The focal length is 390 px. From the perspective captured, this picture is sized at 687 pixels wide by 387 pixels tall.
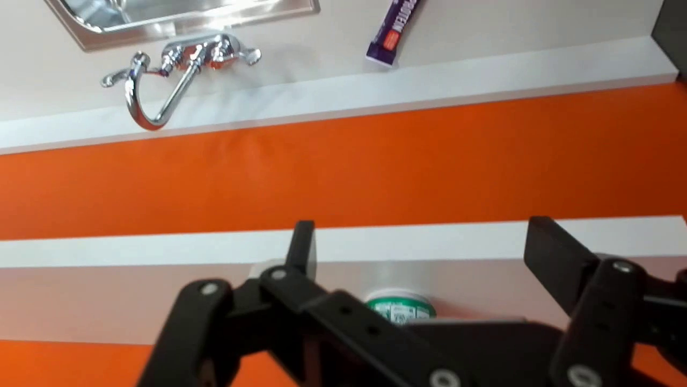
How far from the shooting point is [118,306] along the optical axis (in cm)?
37.2

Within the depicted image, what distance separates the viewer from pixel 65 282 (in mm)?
337

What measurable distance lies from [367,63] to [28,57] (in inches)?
26.93

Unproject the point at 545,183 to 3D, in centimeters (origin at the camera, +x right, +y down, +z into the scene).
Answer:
(26.7, -1.6, 52.9)

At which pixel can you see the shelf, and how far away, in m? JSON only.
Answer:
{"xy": [162, 253], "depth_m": 0.297}

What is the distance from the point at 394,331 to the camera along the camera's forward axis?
0.283 ft

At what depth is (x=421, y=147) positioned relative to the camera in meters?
0.615

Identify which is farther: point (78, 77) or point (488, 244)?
point (78, 77)

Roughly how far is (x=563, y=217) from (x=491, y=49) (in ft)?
1.093

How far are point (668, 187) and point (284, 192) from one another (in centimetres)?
51.2

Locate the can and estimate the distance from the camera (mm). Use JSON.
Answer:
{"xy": [400, 308], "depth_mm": 278}

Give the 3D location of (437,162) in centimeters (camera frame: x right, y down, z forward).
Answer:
(13.6, -4.9, 59.1)

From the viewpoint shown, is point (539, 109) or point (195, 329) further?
point (539, 109)

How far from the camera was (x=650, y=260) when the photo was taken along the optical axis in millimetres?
220

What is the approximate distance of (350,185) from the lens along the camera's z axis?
23.53 inches

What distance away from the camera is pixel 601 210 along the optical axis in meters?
0.488

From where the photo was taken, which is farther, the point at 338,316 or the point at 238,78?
the point at 238,78

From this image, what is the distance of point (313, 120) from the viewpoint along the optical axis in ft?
2.325

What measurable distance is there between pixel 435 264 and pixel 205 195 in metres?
0.496
